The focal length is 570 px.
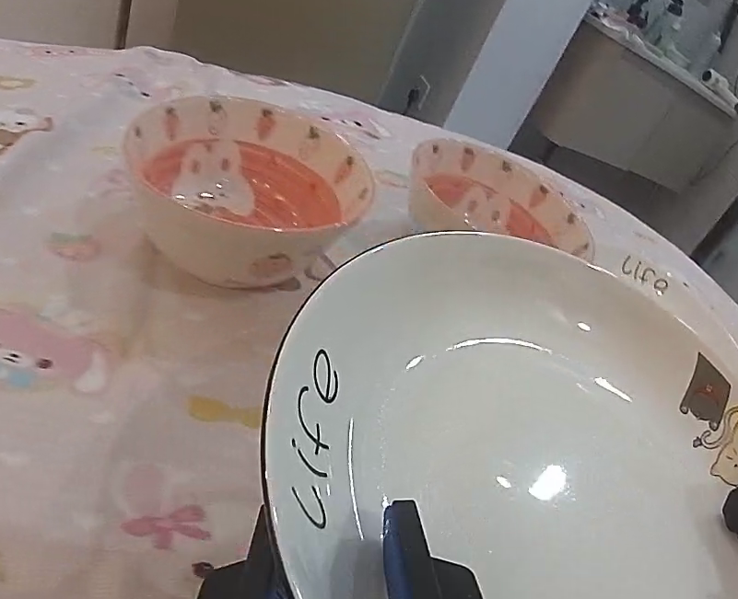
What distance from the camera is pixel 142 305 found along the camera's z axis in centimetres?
24.7

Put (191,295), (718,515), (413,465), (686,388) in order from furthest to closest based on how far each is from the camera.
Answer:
(191,295) > (686,388) > (718,515) > (413,465)

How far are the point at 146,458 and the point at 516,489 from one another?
0.13 meters

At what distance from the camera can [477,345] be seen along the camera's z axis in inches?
7.20

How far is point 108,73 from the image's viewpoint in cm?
39.7

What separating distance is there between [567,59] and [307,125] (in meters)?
1.50

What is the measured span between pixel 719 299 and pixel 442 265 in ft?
1.63

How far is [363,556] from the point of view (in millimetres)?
116

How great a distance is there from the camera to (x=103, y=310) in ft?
0.78

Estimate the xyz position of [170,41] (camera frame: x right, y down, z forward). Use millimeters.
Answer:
(-424, -583, 1108)

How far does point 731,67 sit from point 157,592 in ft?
8.15

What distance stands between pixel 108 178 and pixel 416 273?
22.1 centimetres

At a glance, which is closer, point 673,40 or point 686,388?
point 686,388

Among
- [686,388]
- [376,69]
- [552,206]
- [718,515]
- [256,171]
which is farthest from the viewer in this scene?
[376,69]

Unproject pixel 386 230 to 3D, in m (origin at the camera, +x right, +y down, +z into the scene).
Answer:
(0.011, -0.044, 0.361)

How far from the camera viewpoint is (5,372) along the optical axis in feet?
0.64

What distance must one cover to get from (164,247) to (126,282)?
0.03 meters

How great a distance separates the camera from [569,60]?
4.967 feet

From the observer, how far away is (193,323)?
0.818ft

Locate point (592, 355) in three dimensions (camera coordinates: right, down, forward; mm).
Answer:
(84, 19, 200)

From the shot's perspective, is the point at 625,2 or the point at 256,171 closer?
the point at 256,171

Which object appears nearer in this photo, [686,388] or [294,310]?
[686,388]

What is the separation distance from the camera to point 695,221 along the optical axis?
201.6 cm
